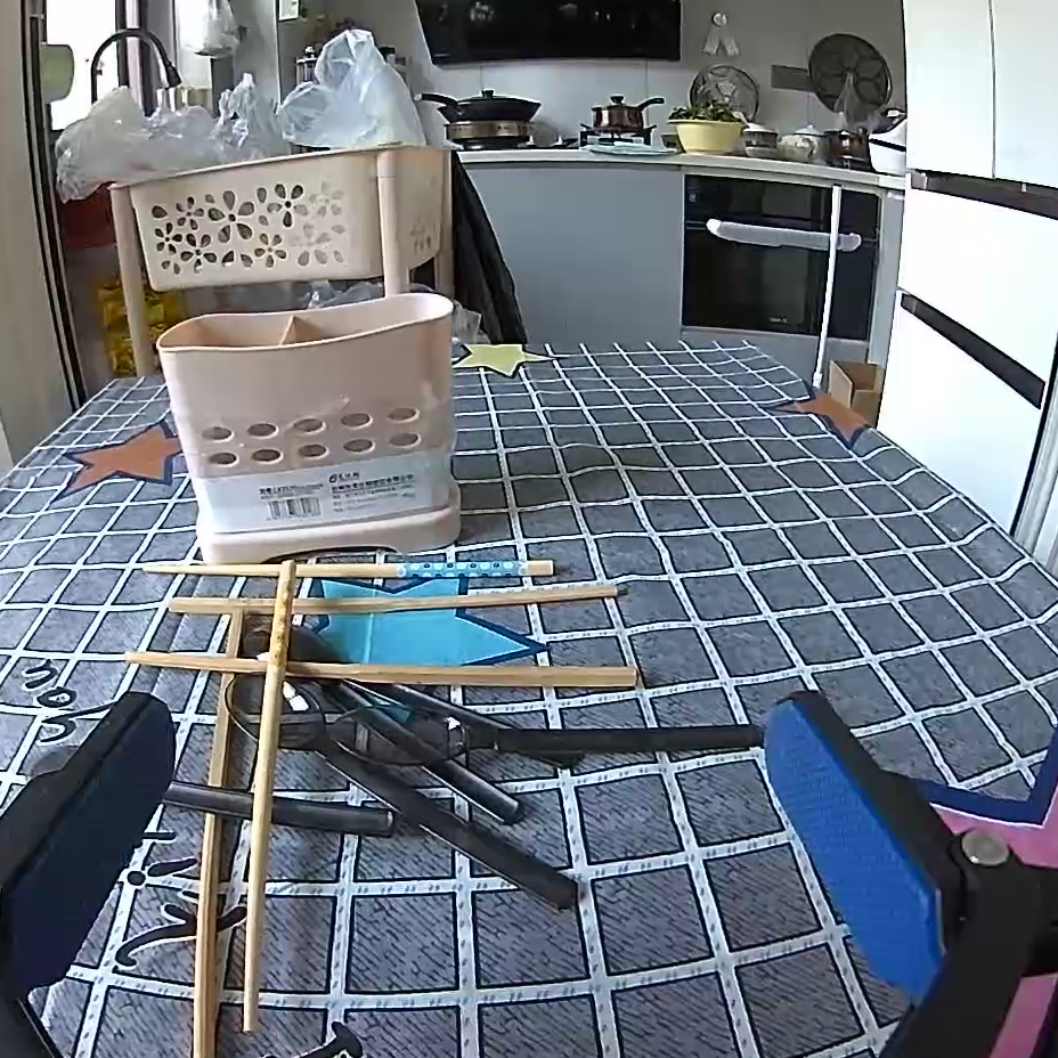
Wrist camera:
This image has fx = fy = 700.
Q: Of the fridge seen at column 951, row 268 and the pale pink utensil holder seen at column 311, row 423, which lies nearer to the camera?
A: That would be the pale pink utensil holder.
